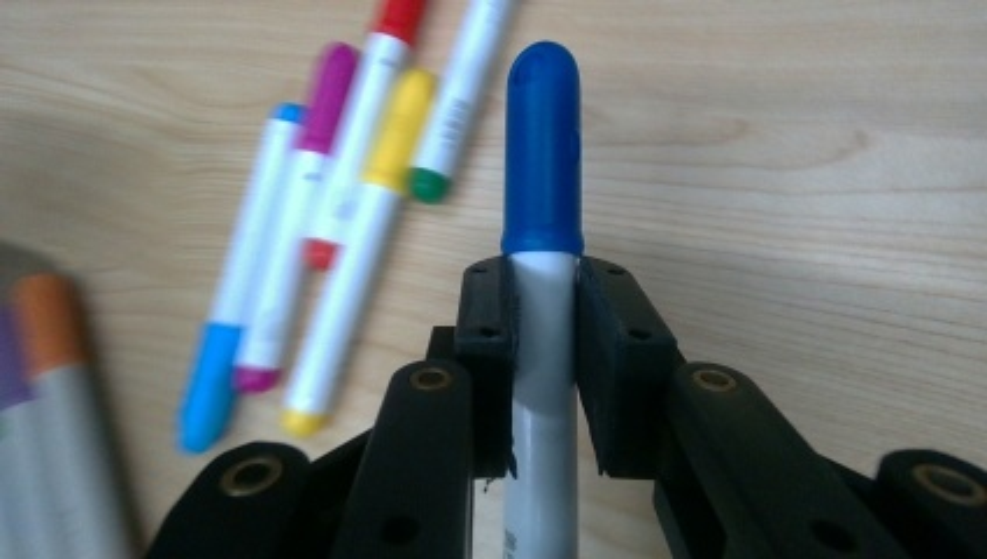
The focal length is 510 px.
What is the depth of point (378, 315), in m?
0.18
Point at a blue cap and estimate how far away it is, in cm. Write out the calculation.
Location: (543, 150)
Opposite edges: (506, 149), (580, 149)
Apparent size = 580 − 506 = 74 px
Real size ≈ 1.5 cm
Distance from the camera = focal length × real size ÷ apparent size = 510 × 1.5 ÷ 74 = 10.3 cm
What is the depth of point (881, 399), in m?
0.14
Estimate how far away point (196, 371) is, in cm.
18.2
